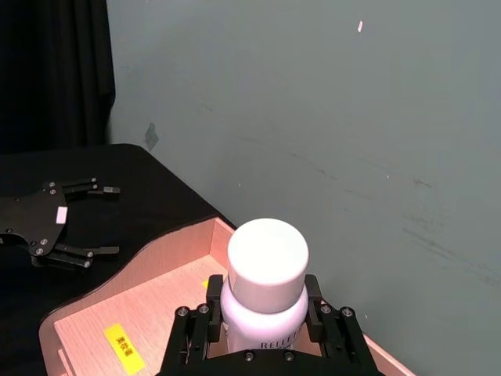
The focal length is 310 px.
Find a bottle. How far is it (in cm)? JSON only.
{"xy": [263, 294], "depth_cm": 12.0}
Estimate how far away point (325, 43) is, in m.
0.392
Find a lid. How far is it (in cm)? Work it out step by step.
Position in the image: (267, 248)
Edge pixels: (268, 218), (268, 312)
Size in pixels = 312 − 218 = 94 px
Actual size ≈ 3.9 cm
Distance = focal length × actual size / size in pixels = 310 × 3.9 / 94 = 12.9 cm
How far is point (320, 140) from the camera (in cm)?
42.6
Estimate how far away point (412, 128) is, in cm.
33.7
